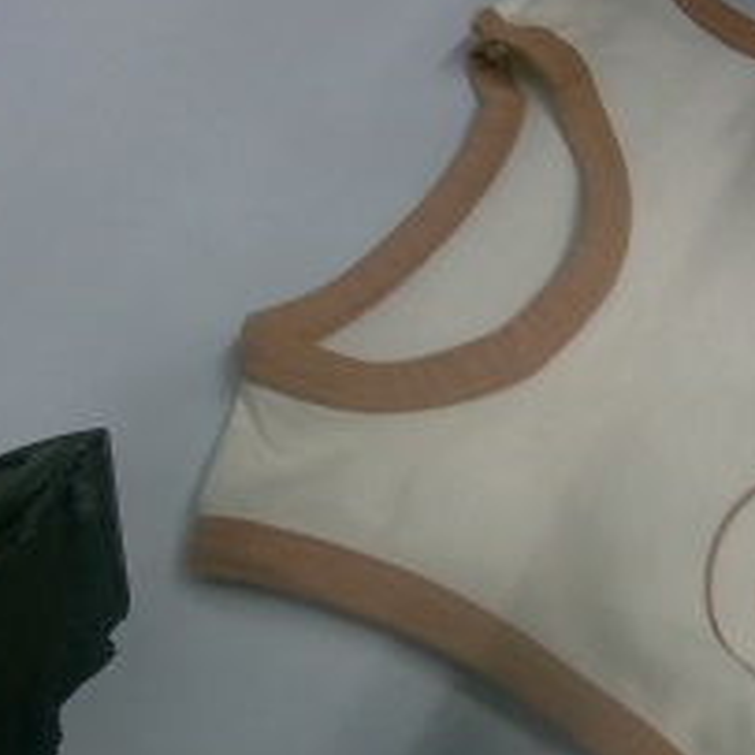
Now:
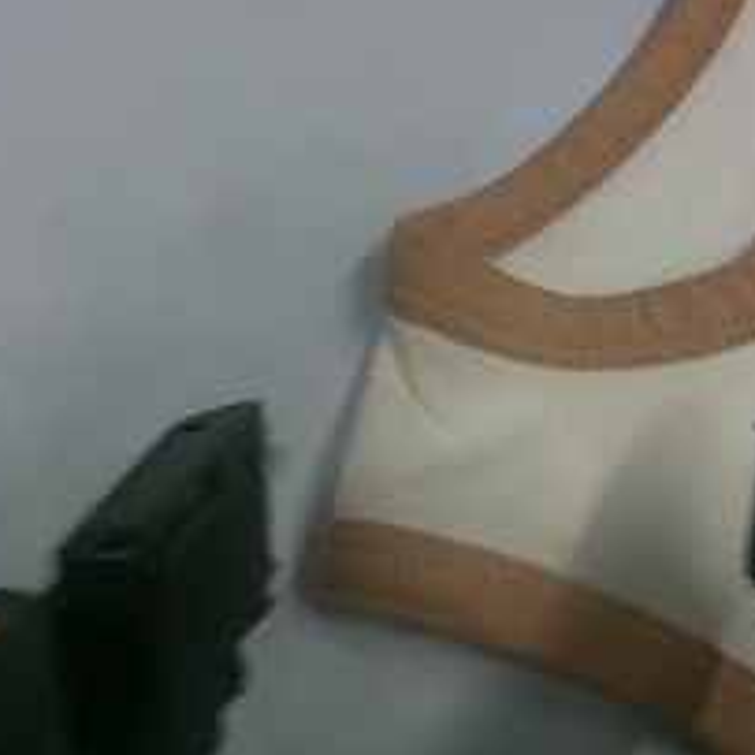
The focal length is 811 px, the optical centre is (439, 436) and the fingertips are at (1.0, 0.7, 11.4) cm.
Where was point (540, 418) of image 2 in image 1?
[349, 446]
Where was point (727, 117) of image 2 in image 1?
[495, 233]
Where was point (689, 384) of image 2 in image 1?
[457, 420]
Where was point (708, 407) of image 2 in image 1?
[469, 435]
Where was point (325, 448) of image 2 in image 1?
[196, 470]
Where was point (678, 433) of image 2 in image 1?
[447, 454]
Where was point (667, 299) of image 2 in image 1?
[441, 362]
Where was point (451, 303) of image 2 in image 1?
[286, 370]
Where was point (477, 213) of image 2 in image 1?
[310, 308]
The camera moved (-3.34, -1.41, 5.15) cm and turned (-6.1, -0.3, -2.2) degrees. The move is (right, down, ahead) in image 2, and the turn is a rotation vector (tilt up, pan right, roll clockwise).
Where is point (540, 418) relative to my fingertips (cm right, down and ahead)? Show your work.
Same point in image 1: (349, 446)
Lens distortion: small
Corrected for the turn = (349, 446) rotated by (6.1, 0.3, 2.2) degrees = (354, 356)
Parallax in x = 354 − 540 = -186 px
Pixels from centre = 354 − 439 = -85 px
Depth = (focal length × move right − pixels from centre × move ahead) / parallax = (811 × (-3.34) − (-85) × 5.15) / (-186) = (-2708.74 − (-437.75)) / (-186) = -2270.99 / (-186) = 12.2 cm
Right of the camera = (x − centre x) × depth / focal length = (540 − 439) × 12.2 / 811 = 1.5 cm
Down from the camera = (y − centre y) × depth / focal length = (418 − 436) × 12.2 / 811 = -0.3 cm
From the fingertips = (right, down, depth) − fingertips = (1.5, -0.3, 12.2) − (1.0, 0.7, 11.4) = (0.5, -1.0, 0.8) cm
Between the fingers? maybe
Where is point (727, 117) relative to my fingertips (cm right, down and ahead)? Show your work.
Same point in image 1: (495, 233)
Lens distortion: small
Corrected for the turn = (495, 233) rotated by (6.1, 0.3, 2.2) degrees = (511, 141)
Parallax in x = 511 − 727 = -216 px
Pixels from centre = 511 − 439 = 72 px
Depth = (focal length × move right − pixels from centre × move ahead) / parallax = (811 × (-3.34) − 72 × 5.15) / (-216) = (-2708.74 − 370.8) / (-216) = -3079.54 / (-216) = 14.3 cm
Right of the camera = (x − centre x) × depth / focal length = (727 − 439) × 14.3 / 811 = 5.1 cm
Down from the camera = (y − centre y) × depth / focal length = (117 − 436) × 14.3 / 811 = -5.6 cm
From the fingertips = (right, down, depth) − fingertips = (5.1, -5.6, 14.3) − (1.0, 0.7, 11.4) = (4.1, -6.3, 2.9) cm
Between the fingers? no
